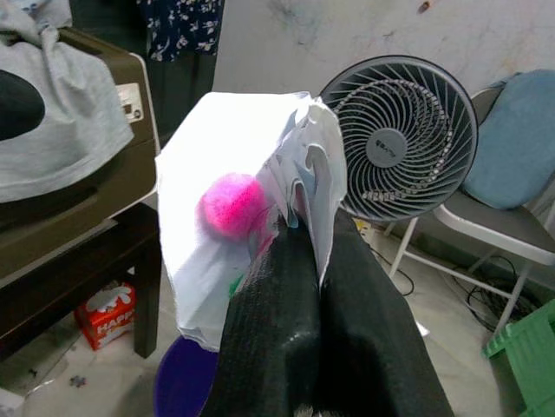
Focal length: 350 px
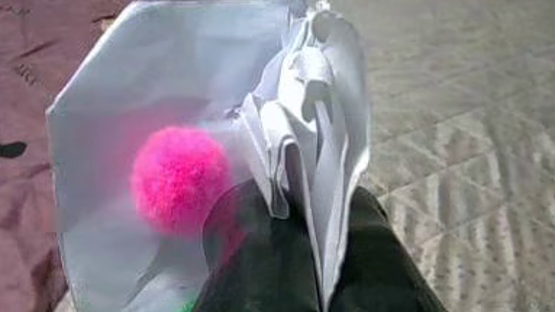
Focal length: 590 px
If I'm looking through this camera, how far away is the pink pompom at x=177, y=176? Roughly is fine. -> 11 cm
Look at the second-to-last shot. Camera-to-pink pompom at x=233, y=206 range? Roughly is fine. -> 11 cm
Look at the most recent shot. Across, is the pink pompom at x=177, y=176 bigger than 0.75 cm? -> yes
